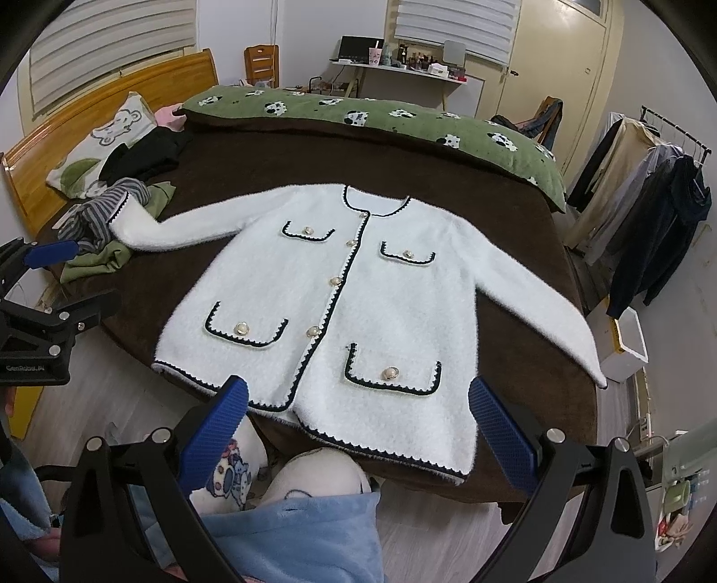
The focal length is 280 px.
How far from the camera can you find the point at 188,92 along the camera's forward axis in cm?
107.9

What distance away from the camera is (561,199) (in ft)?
2.66

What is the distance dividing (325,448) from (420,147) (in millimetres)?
972

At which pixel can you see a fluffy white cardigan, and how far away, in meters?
(341,296), 0.442 meters

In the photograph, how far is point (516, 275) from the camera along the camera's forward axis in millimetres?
516

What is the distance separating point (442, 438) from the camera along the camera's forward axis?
0.990 feet

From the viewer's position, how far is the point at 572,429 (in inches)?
12.26

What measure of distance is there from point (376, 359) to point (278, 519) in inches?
9.48

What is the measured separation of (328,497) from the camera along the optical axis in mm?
230

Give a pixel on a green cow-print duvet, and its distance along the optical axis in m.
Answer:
(381, 121), 0.873 m

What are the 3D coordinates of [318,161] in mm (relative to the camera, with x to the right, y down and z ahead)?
(-123, -443, 799)

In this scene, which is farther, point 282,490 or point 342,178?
point 342,178

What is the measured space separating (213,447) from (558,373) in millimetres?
510

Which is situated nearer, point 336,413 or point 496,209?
point 336,413

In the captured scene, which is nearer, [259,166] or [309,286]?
[309,286]

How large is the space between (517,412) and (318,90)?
2.41 metres

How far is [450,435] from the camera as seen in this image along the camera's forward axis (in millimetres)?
306

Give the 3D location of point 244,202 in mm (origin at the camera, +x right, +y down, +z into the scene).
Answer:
(-277, -240, 608)

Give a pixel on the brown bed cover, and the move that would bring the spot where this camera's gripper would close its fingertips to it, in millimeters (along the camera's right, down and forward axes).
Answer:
(251, 157), offset (-363, -526, 681)

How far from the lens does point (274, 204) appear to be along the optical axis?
1.976ft
